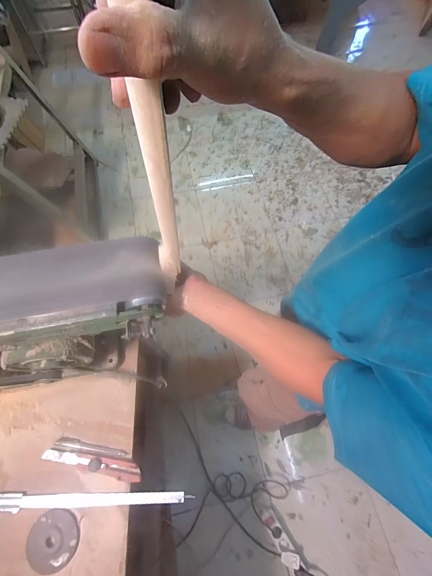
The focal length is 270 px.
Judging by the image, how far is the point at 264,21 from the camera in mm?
149

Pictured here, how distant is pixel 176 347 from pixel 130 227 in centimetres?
74.4

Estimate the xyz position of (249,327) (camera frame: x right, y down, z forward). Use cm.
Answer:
(4.9, 5.7, 38.7)

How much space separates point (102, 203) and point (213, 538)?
5.308 ft

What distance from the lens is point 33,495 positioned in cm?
49.4

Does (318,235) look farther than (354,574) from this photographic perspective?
Yes

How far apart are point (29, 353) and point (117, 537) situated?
0.365 m

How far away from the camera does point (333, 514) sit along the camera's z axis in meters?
1.054

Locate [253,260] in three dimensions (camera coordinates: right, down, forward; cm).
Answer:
(20.9, -15.4, 148.0)

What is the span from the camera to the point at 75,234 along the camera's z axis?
1.382 m

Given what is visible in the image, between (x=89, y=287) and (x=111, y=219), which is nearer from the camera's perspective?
(x=89, y=287)

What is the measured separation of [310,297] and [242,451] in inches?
39.88

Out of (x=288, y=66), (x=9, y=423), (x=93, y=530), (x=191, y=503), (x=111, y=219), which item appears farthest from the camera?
(x=111, y=219)

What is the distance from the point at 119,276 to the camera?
36.7 centimetres

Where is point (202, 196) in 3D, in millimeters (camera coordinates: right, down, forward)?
(-81, -561, 1636)

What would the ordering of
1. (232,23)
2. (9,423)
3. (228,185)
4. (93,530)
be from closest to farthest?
(232,23) → (93,530) → (9,423) → (228,185)

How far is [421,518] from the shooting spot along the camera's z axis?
0.216 metres

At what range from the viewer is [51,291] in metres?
0.368

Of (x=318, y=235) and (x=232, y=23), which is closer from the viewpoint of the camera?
(x=232, y=23)

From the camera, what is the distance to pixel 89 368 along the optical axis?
21.75 inches

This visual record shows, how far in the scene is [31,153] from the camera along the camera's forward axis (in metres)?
1.545

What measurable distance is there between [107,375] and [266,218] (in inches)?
50.66

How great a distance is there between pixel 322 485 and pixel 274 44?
137.9cm
